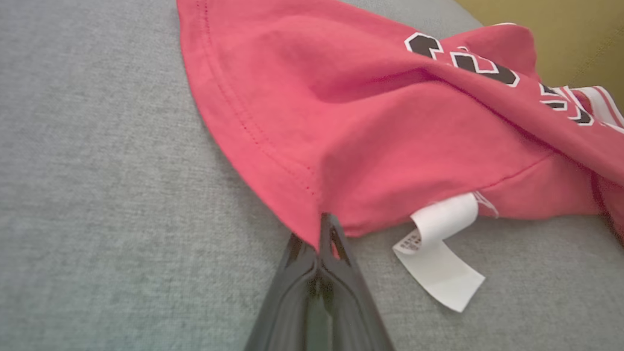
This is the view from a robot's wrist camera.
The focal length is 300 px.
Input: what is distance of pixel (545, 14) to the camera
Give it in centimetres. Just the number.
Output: 68.3
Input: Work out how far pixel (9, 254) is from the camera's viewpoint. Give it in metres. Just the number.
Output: 0.077
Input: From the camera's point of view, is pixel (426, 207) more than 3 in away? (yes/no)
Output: Yes.
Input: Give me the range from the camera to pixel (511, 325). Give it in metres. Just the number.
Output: 0.111
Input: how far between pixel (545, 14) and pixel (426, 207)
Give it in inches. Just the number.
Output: 33.6
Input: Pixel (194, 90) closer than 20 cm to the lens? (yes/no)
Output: Yes.
